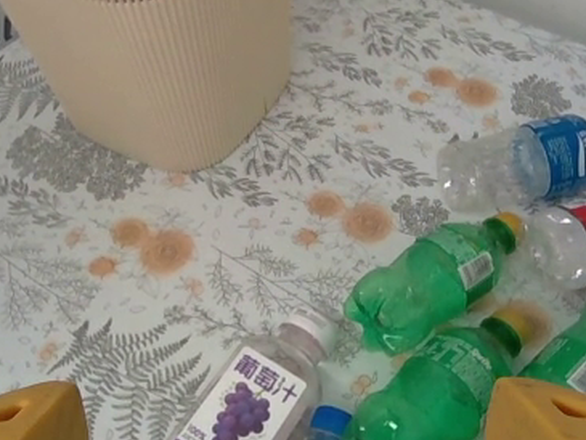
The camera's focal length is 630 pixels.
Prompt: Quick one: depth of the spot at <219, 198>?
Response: approx. 57.3 centimeters

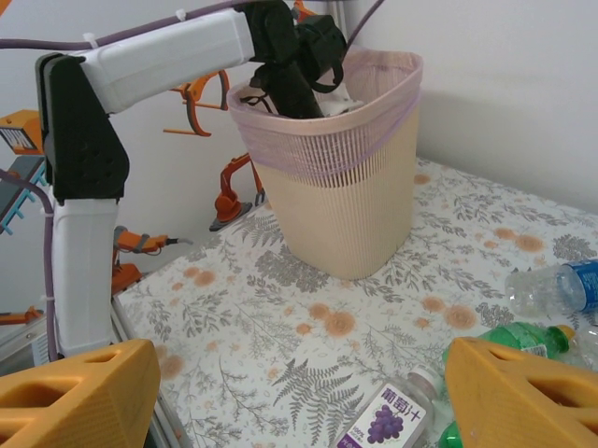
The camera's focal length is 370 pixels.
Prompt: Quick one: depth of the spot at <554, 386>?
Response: approx. 7.0 centimeters

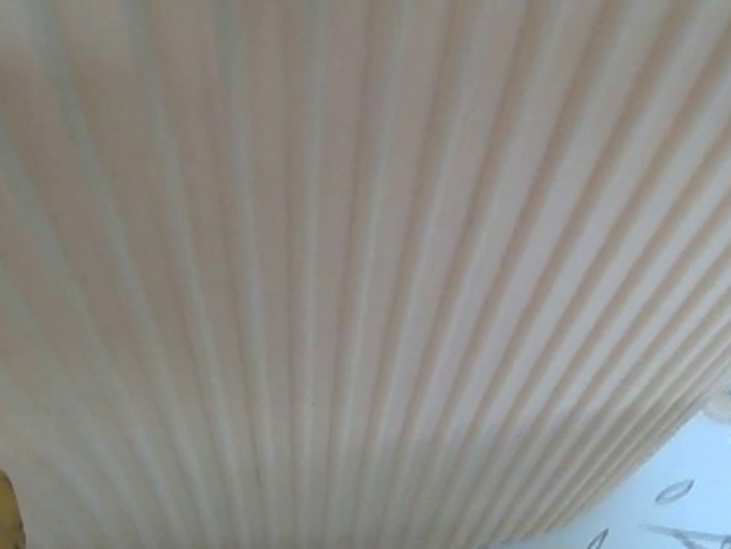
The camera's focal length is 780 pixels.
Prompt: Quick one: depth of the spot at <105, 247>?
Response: approx. 7.1 centimeters

